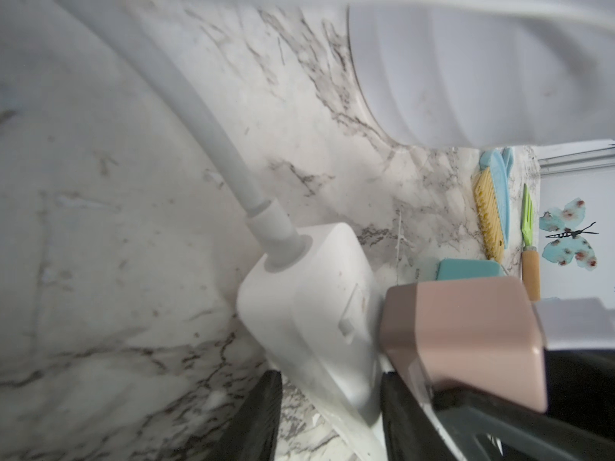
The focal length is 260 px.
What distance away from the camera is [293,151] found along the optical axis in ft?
0.339

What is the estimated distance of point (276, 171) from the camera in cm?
9.9

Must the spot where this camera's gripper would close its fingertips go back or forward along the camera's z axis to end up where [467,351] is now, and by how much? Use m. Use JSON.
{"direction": "back", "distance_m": 0.026}

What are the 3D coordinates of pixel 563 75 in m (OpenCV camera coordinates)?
(0.078, -0.044, 0.073)

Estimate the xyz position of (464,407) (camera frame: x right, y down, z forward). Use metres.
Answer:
(0.046, 0.048, 0.071)

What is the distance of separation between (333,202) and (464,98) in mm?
65

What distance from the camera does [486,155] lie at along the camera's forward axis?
26.1 centimetres

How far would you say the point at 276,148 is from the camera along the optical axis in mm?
99

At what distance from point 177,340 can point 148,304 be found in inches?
0.52

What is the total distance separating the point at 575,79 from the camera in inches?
2.83

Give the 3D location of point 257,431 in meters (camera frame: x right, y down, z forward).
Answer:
(-0.014, 0.054, 0.074)

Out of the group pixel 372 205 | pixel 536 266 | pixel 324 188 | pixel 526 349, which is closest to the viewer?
pixel 526 349

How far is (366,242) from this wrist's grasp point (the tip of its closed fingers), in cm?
6.4

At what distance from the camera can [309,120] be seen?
10.9 centimetres

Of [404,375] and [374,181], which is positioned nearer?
[404,375]

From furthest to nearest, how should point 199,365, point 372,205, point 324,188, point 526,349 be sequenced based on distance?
point 372,205 > point 324,188 > point 199,365 > point 526,349

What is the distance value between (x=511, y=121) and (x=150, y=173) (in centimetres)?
12.5

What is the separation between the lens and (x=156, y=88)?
0.074m

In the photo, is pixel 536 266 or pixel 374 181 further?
pixel 536 266

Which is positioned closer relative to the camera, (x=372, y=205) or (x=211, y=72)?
(x=211, y=72)

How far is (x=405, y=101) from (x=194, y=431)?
14.3 cm

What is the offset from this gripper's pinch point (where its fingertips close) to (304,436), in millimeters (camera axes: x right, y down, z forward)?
(-9, 29, 13)

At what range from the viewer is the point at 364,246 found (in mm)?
132

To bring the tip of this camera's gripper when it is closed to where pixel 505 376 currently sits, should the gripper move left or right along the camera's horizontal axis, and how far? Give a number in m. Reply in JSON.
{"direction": "right", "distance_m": 0.047}

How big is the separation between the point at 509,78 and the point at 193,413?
0.469 feet

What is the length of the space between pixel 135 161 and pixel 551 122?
0.441 feet

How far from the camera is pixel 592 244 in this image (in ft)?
1.763
